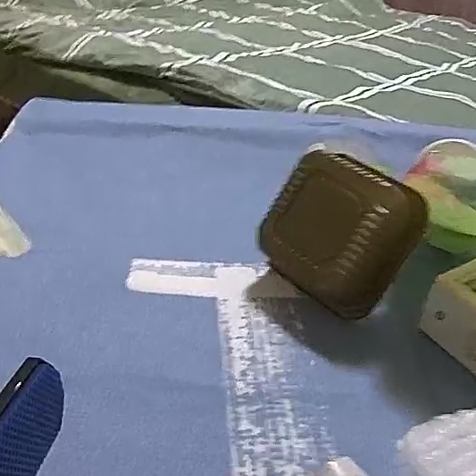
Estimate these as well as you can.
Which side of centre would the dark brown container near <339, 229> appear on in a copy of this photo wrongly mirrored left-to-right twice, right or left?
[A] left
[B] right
[B] right
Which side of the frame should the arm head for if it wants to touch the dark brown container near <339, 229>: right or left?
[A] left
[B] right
[B] right
